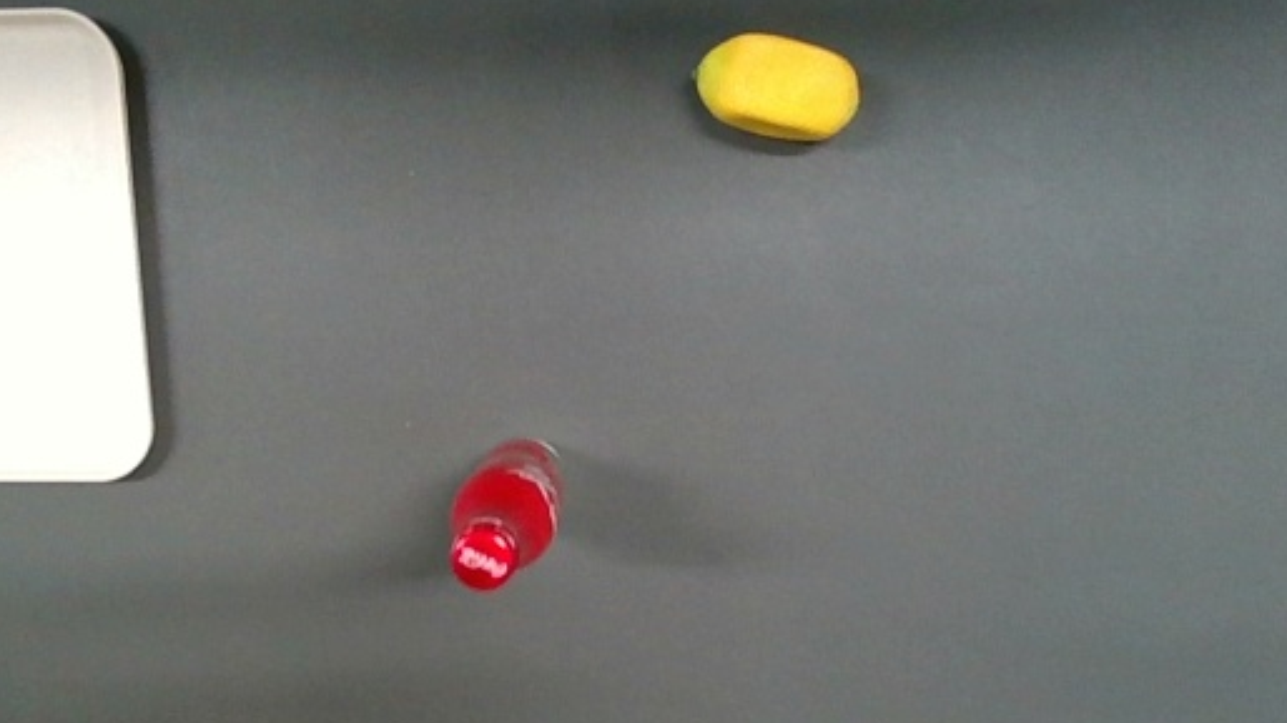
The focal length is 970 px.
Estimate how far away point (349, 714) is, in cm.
61.1
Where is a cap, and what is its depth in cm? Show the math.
Pixel: (485, 548)
Opposite edges: (485, 520), (485, 588)
Size in the image = 588 − 520 = 68 px
Real size ≈ 2.9 cm
Depth = focal length × real size ÷ size in the image = 970 × 2.9 ÷ 68 = 41.4 cm
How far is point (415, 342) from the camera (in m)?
0.564
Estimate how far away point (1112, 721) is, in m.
0.597
